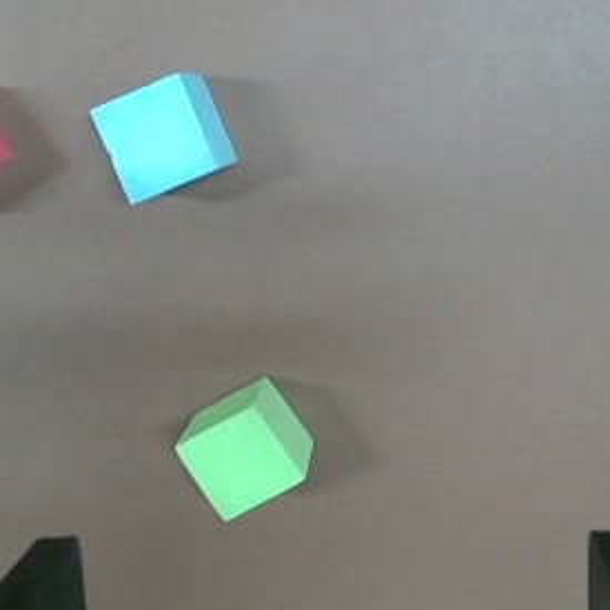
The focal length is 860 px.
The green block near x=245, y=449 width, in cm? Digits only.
7.4
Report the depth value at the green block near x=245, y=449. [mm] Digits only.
532
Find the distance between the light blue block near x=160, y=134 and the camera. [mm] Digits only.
502
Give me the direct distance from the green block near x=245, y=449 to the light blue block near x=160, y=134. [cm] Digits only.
19.9
